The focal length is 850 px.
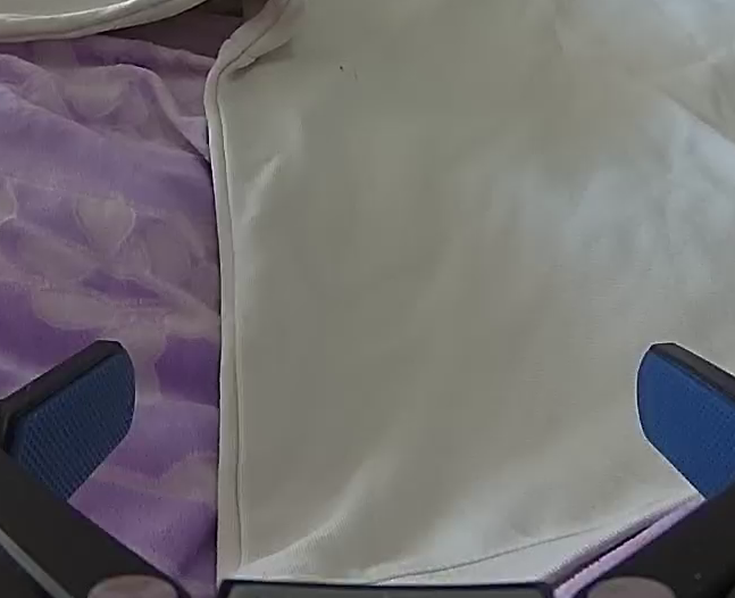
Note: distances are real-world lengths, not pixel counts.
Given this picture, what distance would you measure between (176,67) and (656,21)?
0.264 m

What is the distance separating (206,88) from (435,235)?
0.448 ft

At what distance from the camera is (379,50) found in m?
0.424

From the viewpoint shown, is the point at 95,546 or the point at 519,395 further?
the point at 519,395

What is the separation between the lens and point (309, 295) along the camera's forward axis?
30.4 cm

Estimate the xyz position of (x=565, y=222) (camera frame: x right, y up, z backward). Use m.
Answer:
(0.079, 0.030, -0.332)

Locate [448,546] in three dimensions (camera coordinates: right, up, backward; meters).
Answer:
(0.024, -0.076, -0.248)

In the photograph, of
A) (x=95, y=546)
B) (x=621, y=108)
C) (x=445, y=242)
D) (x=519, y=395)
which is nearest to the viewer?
(x=95, y=546)

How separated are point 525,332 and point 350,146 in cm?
12.4

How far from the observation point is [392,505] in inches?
10.18

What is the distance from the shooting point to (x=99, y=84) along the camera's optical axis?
0.382m

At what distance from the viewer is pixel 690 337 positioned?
290 millimetres

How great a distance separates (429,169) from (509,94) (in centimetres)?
7.4

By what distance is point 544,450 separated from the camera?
10.64 inches

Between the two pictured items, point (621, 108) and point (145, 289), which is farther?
point (621, 108)

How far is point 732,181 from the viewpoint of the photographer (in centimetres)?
33.5

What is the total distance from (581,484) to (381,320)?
9.1 centimetres

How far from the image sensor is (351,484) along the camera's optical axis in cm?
26.5

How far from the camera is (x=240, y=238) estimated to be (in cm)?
31.9

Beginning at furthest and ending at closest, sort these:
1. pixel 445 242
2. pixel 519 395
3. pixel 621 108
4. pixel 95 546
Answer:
pixel 621 108, pixel 445 242, pixel 519 395, pixel 95 546

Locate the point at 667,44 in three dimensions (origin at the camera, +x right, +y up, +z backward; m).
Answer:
(0.162, 0.133, -0.418)

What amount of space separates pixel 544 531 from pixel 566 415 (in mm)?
43
